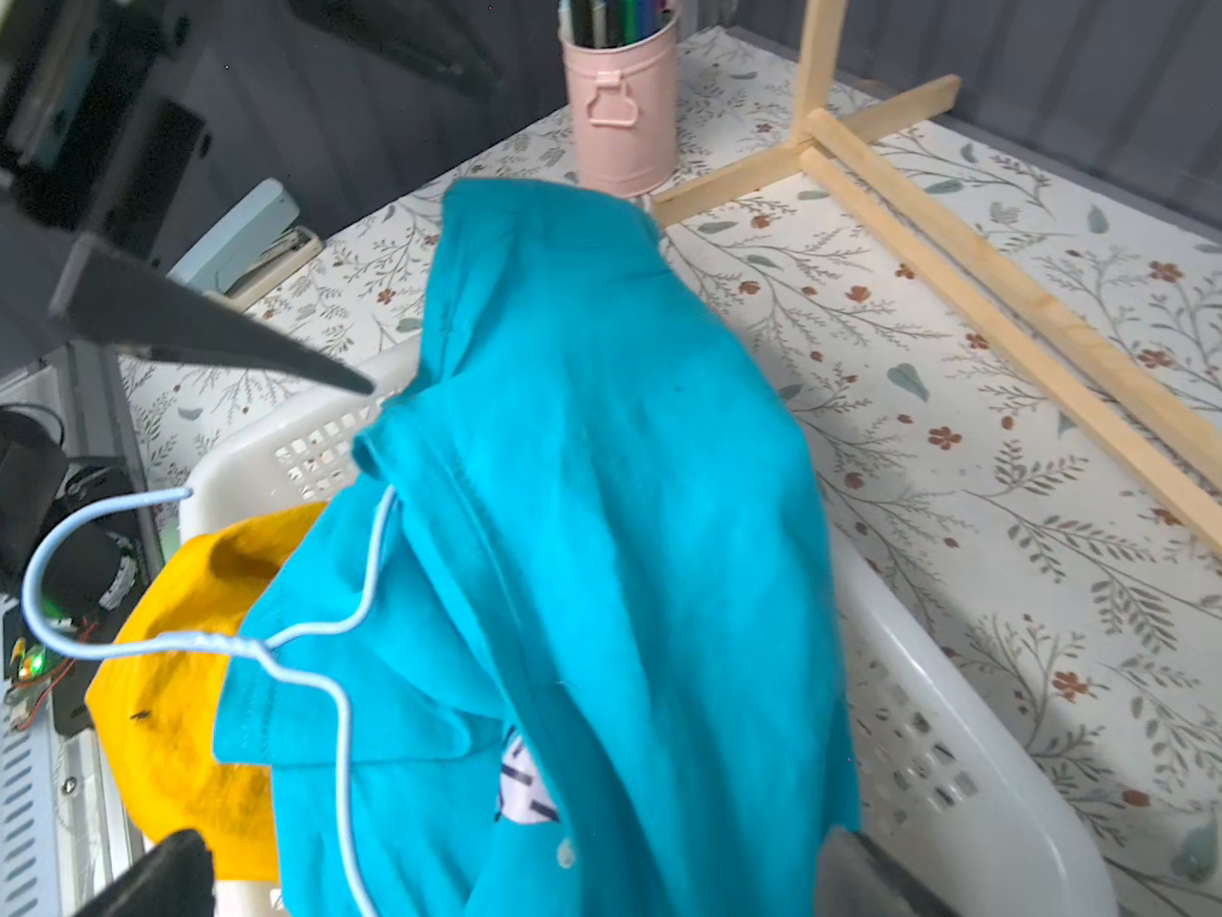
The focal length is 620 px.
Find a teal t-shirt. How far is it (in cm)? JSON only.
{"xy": [601, 507], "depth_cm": 18.5}
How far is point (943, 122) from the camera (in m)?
0.521
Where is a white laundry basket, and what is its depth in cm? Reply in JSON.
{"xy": [958, 720], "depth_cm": 20.7}
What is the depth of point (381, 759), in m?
0.196
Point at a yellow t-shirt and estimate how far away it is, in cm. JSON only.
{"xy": [179, 740], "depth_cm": 24.4}
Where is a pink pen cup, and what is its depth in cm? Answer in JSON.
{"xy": [620, 115], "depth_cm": 49.6}
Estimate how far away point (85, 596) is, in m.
0.411
